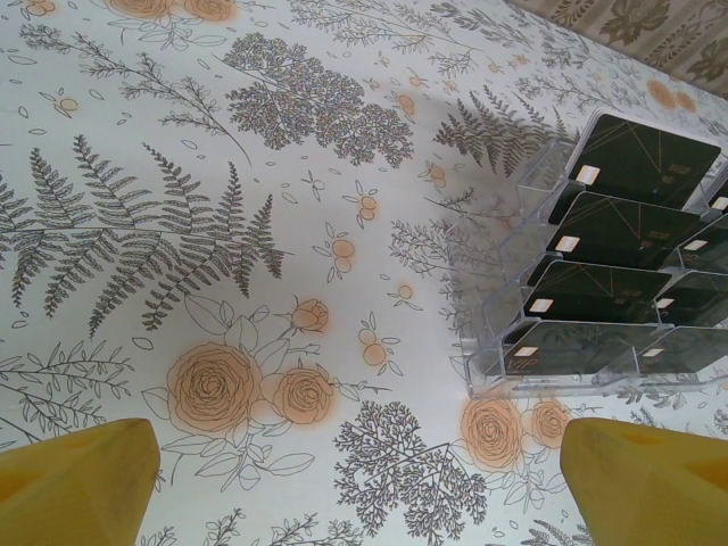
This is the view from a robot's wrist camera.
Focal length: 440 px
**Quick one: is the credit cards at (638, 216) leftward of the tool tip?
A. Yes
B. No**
B. No

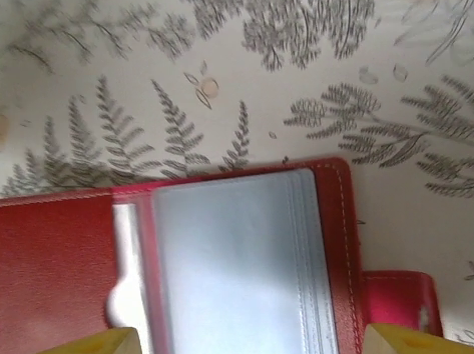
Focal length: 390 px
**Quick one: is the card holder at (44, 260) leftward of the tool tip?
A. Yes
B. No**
A. Yes

